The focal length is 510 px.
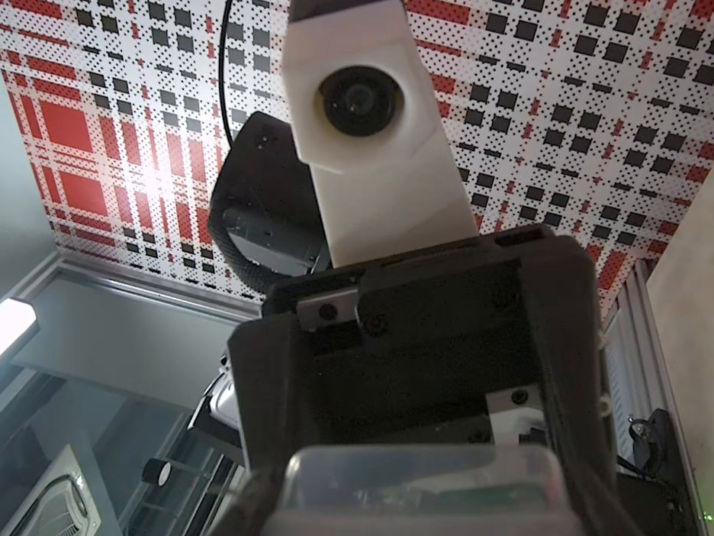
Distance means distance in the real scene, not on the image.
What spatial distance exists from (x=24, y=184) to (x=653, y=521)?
1015mm

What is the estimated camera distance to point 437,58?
23.06 inches

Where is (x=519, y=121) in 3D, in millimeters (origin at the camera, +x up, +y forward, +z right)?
(169, 600, 203)

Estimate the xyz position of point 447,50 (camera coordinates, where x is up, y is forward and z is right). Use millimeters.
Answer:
(240, 575, 109)

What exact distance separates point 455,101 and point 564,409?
552 mm

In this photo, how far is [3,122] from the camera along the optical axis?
2.829 ft

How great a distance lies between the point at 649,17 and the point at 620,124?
115 millimetres

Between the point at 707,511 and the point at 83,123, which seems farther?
the point at 83,123

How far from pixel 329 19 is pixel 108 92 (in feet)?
2.44

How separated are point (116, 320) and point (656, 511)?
965 millimetres

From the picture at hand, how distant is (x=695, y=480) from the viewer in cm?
45.2

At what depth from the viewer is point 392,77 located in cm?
13.0

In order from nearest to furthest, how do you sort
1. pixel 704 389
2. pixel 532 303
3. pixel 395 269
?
pixel 532 303 < pixel 395 269 < pixel 704 389

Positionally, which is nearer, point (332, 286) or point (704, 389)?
point (332, 286)

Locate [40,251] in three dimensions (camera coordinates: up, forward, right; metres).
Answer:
(0.036, 1.037, -0.583)

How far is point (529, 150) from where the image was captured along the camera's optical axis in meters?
0.62

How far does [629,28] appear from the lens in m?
0.50

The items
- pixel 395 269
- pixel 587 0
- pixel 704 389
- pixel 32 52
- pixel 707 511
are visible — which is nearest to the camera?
pixel 395 269

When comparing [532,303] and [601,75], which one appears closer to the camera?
[532,303]

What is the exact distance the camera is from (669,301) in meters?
0.56

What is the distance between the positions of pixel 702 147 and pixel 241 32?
57.5 cm

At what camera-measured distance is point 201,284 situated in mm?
959

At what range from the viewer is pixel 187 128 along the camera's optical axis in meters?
0.76
